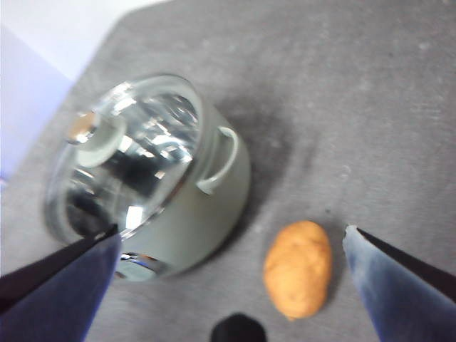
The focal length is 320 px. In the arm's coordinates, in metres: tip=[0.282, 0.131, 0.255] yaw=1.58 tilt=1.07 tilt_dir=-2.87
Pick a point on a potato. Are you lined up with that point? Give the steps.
Potato: pixel (298, 268)
Spot straight below the gripper: (337, 334)
Error right in the picture ≈ -0.018 m
Error up in the picture ≈ 0.048 m
Picture right, in the arm's axes = (cos(yaw), sin(yaw)) = (cos(1.58), sin(1.58)) = (-0.009, 1.000)
Picture up, in the arm's axes = (-sin(yaw), cos(yaw)) = (-1.000, -0.009)
Move = error right × picture right + error up × picture up = -0.018 × (-0.009, 1.000) + 0.048 × (-1.000, -0.009) = (-0.048, -0.018) m
Target = tip + move = (0.282, 0.131) + (-0.048, -0.018) = (0.234, 0.113) m
Distance to move = √((-0.048)² + (-0.018)²) = 0.051 m
Lined up (within 0.02 m)? 0.051 ≥ 0.02, so no
